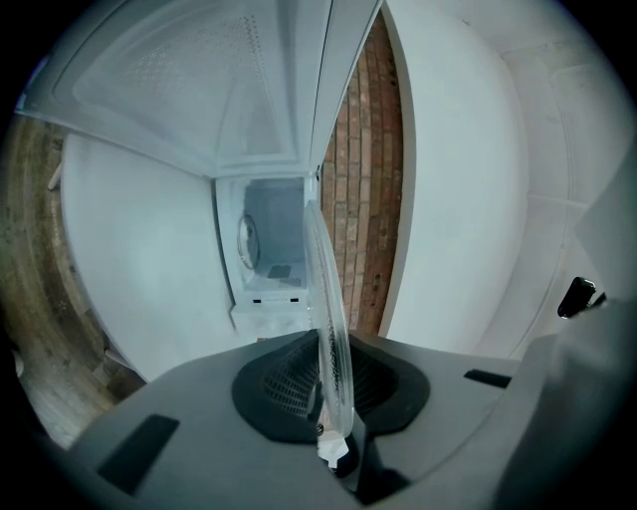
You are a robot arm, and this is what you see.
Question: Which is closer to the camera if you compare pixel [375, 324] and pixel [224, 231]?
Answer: pixel [224, 231]

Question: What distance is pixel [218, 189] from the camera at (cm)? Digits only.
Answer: 30.3

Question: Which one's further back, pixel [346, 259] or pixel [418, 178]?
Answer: pixel [346, 259]

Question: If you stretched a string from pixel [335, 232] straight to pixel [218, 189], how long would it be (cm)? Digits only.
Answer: 49.5

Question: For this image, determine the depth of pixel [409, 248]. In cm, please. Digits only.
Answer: 61.8

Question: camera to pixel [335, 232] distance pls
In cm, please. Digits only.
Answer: 68.3

